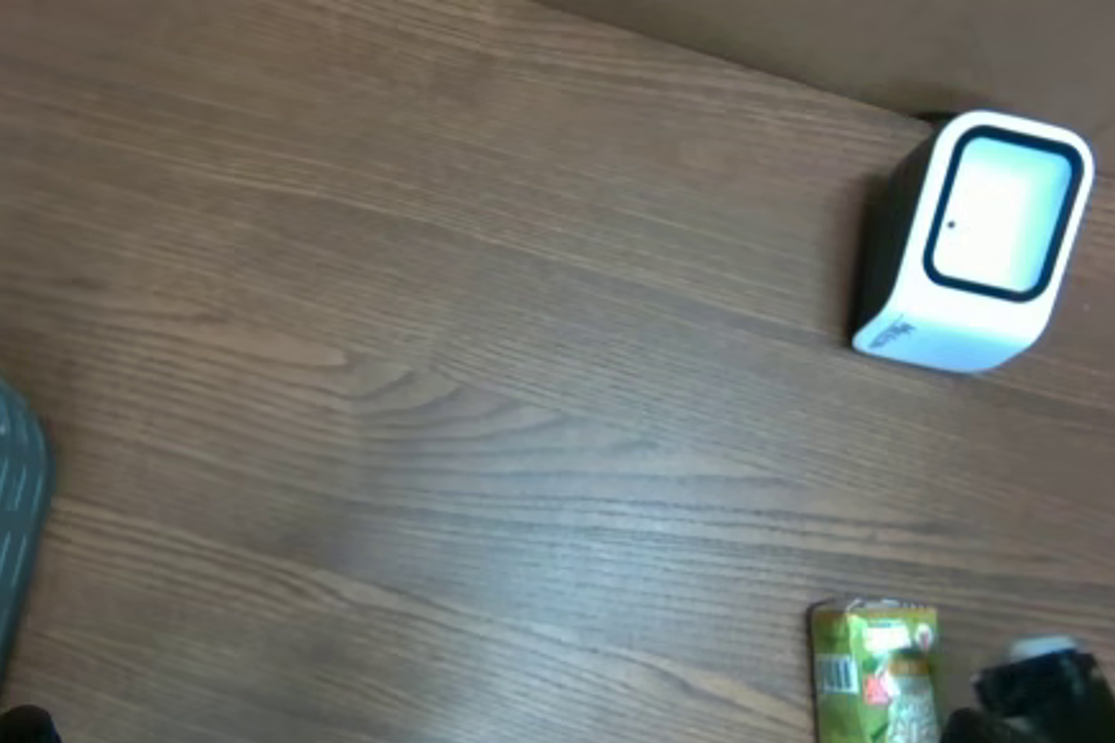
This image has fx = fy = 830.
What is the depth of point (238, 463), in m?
0.46
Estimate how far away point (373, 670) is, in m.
0.45
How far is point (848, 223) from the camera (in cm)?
51.6
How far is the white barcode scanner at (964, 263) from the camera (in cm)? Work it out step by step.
Actual span ~ 13.8 cm
Endpoints: (938, 369), (1001, 116)
Span in the image = sqrt((1001 - 938)**2 + (369 - 116)**2) = 261 px
Distance from the camera = focal length * actual span / span in the image = 830 * 13.8 / 261 = 43.9 cm
